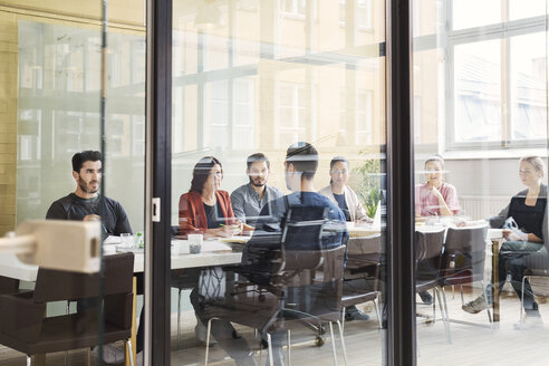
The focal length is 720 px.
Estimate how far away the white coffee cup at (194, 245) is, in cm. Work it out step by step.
Endpoints: (195, 233), (195, 254)
Actual size ≈ 8.2 cm
Apparent size = 254 − 233 = 21 px
Depth = focal length × actual size ÷ apparent size = 720 × 8.2 ÷ 21 = 281.1 cm
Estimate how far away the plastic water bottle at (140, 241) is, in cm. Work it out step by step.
Endpoints: (139, 231), (139, 248)
Actual size ≈ 6.9 cm
Apparent size = 248 − 231 = 17 px
Depth = focal length × actual size ÷ apparent size = 720 × 6.9 ÷ 17 = 292.2 cm
